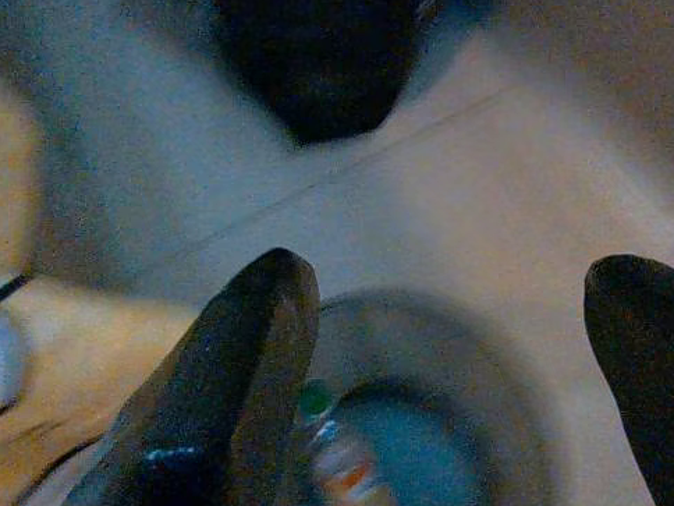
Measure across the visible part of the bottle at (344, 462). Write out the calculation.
True size ~ 6.4 cm
Endpoints: (309, 479), (371, 450)
Size in pixels = sqrt((371 - 309)**2 + (479 - 450)**2) = 68 px
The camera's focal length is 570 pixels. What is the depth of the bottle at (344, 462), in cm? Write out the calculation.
Distance = focal length * true size / size in pixels = 570 * 6.4 / 68 = 53.6 cm
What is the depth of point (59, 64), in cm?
91.6
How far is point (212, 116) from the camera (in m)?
0.897
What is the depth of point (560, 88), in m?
0.895
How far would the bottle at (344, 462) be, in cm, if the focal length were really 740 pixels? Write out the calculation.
Distance = focal length * true size / size in pixels = 740 * 6.4 / 68 = 69.6 cm
